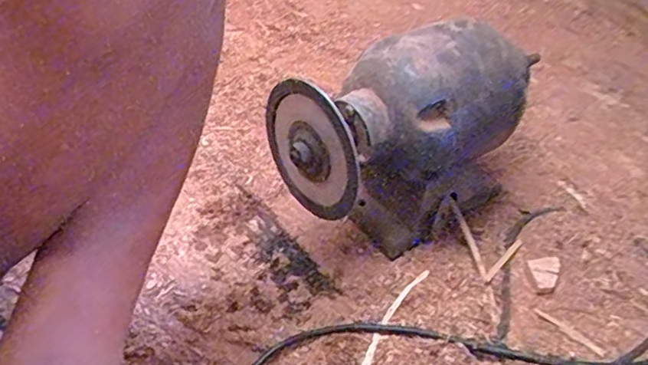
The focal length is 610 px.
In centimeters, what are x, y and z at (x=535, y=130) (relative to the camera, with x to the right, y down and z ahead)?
(30.1, -7.4, 87.0)

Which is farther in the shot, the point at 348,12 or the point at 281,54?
the point at 348,12

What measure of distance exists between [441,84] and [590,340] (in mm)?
284

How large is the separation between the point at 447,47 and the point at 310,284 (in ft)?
0.83

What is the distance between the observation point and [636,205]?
0.75 meters

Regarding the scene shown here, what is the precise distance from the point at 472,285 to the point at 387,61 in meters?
0.23

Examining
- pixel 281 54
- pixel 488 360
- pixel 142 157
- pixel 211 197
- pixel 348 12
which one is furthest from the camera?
pixel 348 12

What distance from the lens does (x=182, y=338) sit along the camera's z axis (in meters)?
0.51

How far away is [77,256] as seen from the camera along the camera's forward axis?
300 mm

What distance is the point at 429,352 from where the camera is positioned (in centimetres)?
51.8

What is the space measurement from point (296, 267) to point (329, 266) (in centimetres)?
3.3

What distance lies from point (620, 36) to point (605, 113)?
0.928ft

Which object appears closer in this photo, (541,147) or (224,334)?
(224,334)

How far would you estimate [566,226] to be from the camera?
691mm

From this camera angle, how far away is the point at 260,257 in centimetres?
59.3

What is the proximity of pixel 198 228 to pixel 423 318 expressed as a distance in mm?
239

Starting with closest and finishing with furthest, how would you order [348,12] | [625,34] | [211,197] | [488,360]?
[488,360] → [211,197] → [348,12] → [625,34]

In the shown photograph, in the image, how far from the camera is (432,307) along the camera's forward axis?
1.850 ft

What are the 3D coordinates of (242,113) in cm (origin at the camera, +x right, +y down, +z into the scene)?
(-10.2, -8.7, 76.7)

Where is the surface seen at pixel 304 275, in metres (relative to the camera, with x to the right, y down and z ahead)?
(-0.019, 0.089, 0.582)

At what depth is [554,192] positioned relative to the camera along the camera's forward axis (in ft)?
2.44

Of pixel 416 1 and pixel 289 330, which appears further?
pixel 416 1

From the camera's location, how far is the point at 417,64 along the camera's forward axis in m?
0.53
